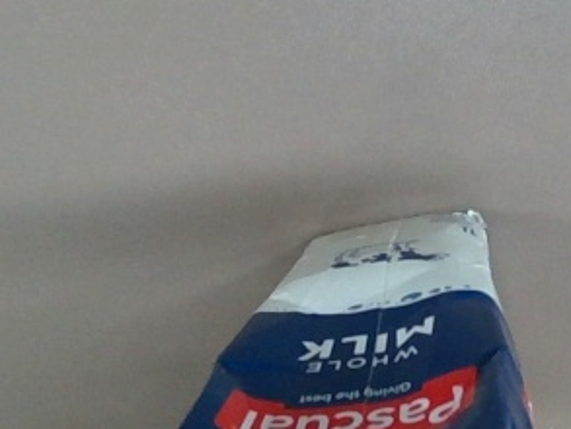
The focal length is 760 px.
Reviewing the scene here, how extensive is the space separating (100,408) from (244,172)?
0.127 metres

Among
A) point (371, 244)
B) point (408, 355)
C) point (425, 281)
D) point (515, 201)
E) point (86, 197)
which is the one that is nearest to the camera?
point (408, 355)

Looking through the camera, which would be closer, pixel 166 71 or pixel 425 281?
pixel 425 281

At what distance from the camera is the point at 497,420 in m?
0.138

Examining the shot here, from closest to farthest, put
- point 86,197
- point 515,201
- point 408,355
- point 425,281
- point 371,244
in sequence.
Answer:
1. point 408,355
2. point 425,281
3. point 371,244
4. point 515,201
5. point 86,197

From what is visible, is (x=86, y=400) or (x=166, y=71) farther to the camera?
(x=86, y=400)

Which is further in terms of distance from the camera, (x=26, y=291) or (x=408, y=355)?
(x=26, y=291)

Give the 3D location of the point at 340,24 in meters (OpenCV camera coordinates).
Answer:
(0.022, -0.075, 0.299)

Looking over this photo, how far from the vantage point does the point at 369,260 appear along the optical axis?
0.242 m

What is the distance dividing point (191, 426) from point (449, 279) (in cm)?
9.3

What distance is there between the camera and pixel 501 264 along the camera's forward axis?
309 mm

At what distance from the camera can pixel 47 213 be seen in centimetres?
33.5

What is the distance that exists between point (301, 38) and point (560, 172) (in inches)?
4.63

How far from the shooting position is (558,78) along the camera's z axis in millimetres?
290

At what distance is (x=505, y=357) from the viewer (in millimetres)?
165

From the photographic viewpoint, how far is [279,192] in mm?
317

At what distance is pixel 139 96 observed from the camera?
31.8 centimetres

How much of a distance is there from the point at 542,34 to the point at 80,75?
18.5 centimetres

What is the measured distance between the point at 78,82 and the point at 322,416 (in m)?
0.209

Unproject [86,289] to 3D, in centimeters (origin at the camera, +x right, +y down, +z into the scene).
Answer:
(-8.3, 3.2, 33.9)

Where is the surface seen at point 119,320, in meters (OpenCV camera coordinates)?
(-0.070, 0.046, 0.340)

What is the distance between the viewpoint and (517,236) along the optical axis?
0.305m
